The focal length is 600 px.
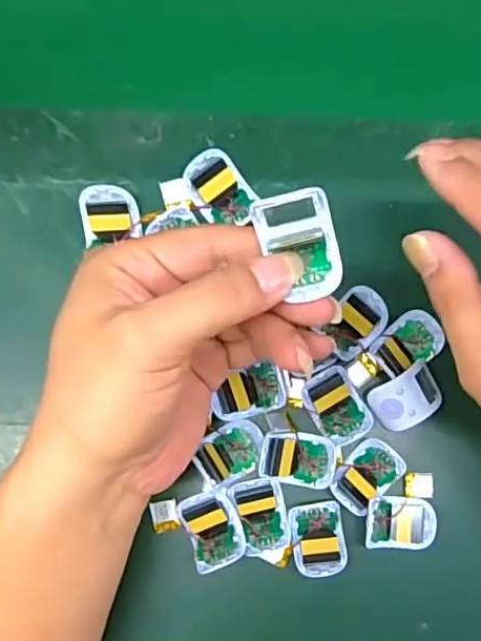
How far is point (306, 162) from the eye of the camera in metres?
0.38

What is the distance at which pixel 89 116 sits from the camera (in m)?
0.38

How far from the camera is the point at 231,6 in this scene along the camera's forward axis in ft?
1.62

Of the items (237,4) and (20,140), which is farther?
(237,4)

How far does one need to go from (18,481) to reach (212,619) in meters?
0.16

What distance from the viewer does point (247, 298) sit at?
0.24 meters

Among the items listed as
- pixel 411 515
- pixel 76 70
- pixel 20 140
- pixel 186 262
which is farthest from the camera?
pixel 76 70

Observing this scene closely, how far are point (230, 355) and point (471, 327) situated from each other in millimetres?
112

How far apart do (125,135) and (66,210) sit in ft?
0.17

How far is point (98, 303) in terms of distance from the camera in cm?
24.5

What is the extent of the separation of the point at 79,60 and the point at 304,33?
16.1cm

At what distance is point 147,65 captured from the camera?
1.601 feet

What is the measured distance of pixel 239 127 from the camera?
1.235ft

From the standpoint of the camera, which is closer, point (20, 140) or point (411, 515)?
point (411, 515)

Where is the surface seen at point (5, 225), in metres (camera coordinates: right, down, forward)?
(-0.123, -0.045, 0.376)

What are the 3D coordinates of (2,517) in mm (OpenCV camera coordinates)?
(-93, 80, 247)

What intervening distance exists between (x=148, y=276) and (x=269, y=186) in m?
0.14

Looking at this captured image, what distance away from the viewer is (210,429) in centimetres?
34.4

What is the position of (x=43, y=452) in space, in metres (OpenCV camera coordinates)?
(-0.075, 0.053, 0.245)

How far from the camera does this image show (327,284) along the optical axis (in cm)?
25.3

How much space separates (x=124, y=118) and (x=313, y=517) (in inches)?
9.61

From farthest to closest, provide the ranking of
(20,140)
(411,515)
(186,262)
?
(20,140), (411,515), (186,262)

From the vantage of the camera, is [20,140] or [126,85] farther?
[126,85]
